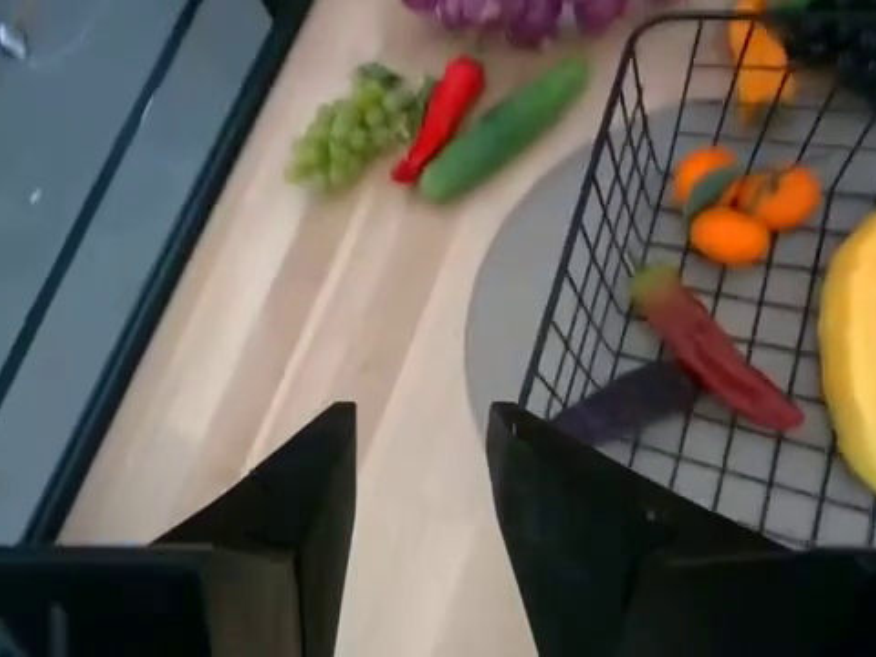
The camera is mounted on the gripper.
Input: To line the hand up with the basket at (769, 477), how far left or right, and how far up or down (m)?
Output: right 0.24 meters and down 0.15 meters
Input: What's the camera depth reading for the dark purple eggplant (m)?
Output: roughly 0.36 meters
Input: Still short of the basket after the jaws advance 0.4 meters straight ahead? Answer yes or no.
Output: no
